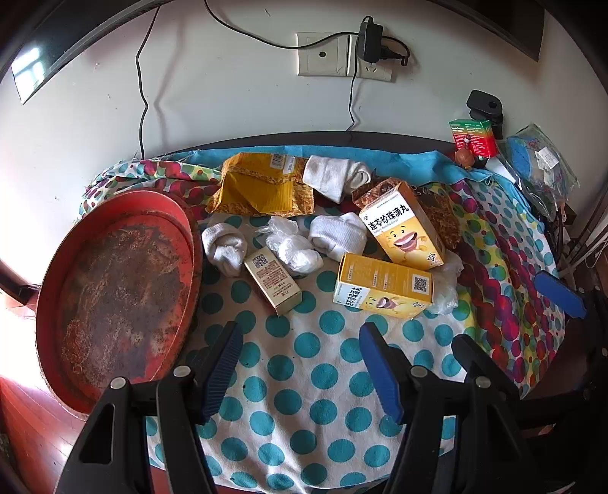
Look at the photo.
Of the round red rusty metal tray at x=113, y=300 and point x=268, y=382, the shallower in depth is point x=268, y=382.
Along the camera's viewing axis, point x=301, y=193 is 275 mm out.
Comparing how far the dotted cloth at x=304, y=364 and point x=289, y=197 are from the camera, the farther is point x=289, y=197.
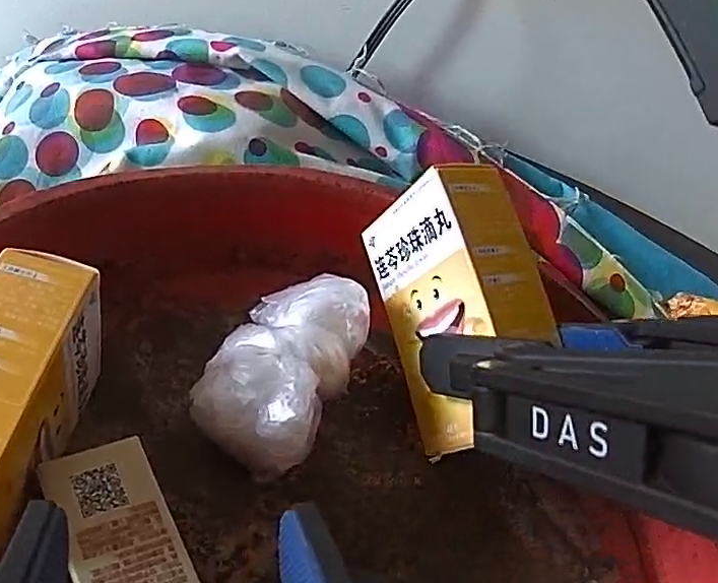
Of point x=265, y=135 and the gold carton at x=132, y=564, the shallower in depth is the gold carton at x=132, y=564.
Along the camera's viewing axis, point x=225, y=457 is 190 mm out.
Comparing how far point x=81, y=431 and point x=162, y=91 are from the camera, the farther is point x=162, y=91.
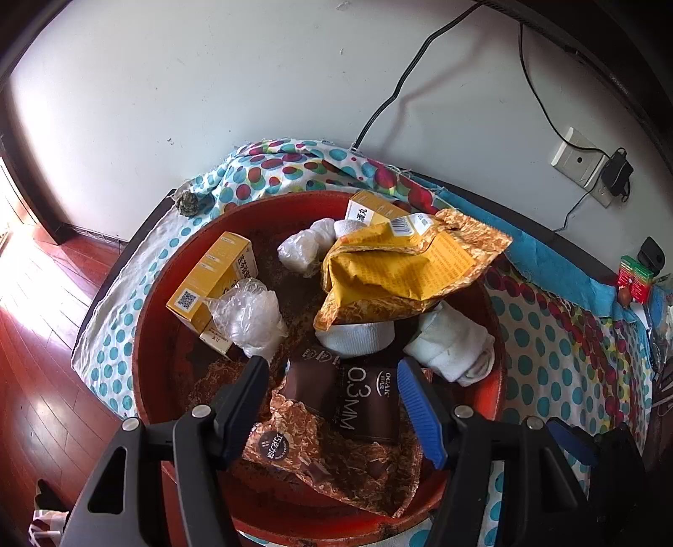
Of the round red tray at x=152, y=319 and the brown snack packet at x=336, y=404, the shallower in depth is the brown snack packet.
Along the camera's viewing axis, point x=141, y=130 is 393 mm out.
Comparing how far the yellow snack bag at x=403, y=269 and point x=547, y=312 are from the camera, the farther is point x=547, y=312.
